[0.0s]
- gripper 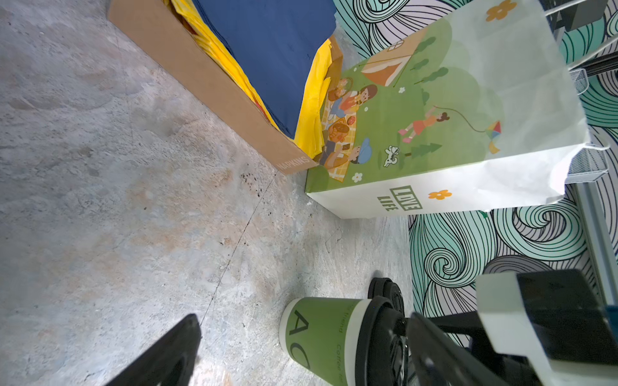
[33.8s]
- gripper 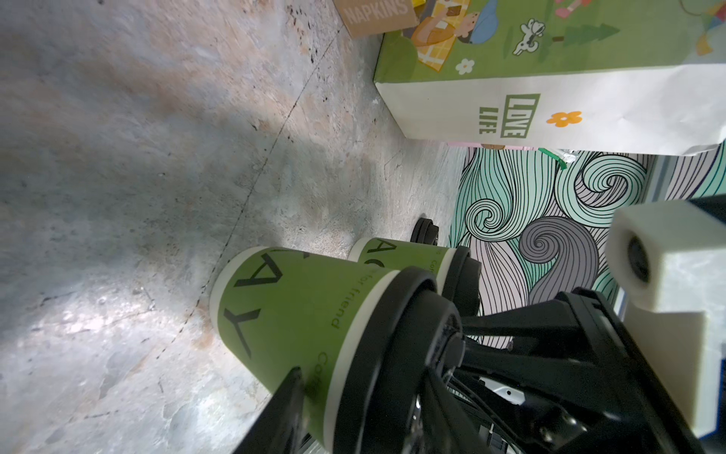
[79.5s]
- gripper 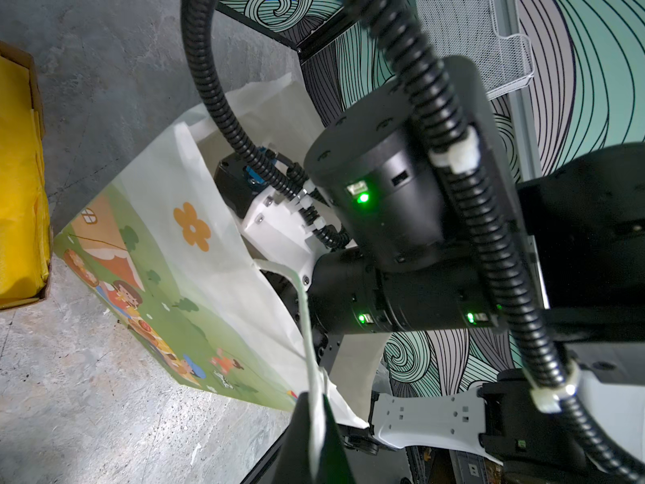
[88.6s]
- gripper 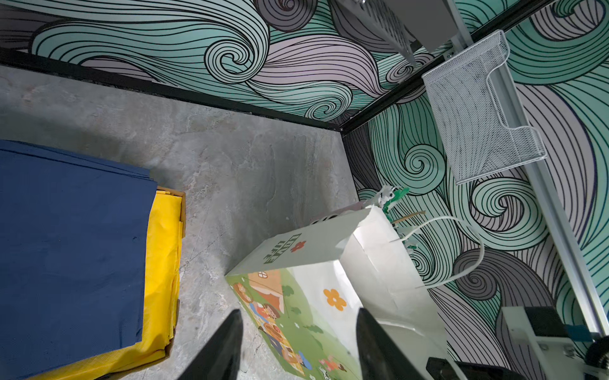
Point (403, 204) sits 70 centimeters from the camera.
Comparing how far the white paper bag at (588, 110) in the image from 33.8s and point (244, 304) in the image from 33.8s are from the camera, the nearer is point (244, 304) in the image from 33.8s.
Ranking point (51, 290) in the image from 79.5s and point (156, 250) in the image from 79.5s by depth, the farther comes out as point (51, 290) in the image from 79.5s.
